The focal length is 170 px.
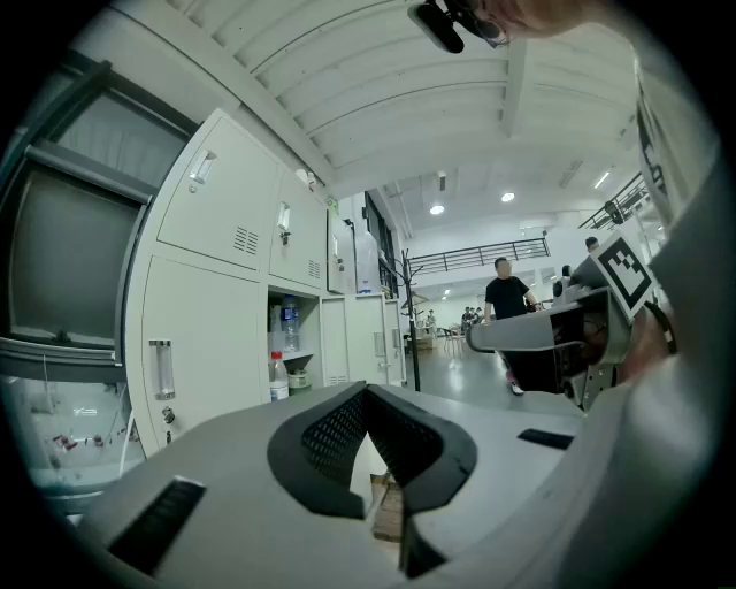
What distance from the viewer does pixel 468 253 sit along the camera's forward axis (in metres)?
5.449

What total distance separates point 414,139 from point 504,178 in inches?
167.29

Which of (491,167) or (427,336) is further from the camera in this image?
(427,336)

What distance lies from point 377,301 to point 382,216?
480.5cm

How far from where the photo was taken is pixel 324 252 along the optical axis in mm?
739

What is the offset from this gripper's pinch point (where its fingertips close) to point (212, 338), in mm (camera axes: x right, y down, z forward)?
(-335, 37, 176)

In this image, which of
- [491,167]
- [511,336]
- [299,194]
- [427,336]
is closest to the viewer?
[511,336]

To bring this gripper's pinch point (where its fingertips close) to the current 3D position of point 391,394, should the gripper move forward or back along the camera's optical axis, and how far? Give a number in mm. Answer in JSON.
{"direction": "back", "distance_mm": 20}

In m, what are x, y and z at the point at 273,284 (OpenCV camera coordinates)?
(-0.275, -0.031, 0.464)

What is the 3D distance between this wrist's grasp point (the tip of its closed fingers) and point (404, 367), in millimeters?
808

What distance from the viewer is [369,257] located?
125.9 centimetres

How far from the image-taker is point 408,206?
192.16 inches

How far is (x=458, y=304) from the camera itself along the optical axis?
5121mm

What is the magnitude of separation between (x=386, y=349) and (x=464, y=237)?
244.07 inches

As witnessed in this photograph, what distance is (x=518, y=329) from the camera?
11.5 cm

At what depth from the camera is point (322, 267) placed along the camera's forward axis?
0.714 m

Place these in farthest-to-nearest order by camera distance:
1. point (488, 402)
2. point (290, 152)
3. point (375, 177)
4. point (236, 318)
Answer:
1. point (488, 402)
2. point (375, 177)
3. point (290, 152)
4. point (236, 318)

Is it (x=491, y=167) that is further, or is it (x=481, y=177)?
(x=481, y=177)

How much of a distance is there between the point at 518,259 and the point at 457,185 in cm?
345.3

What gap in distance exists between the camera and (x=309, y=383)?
54.0 centimetres

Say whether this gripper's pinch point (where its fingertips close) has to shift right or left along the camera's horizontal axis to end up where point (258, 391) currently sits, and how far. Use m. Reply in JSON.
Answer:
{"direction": "left", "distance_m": 0.285}

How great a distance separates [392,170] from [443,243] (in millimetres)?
4881

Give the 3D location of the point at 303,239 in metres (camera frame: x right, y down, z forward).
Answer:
(-0.245, -0.208, 0.610)

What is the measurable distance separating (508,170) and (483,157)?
3.773m

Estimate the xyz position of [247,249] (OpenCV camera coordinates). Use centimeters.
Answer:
(-31.6, -12.2, 39.4)

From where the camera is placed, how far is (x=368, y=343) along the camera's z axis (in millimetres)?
654

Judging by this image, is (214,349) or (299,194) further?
(299,194)
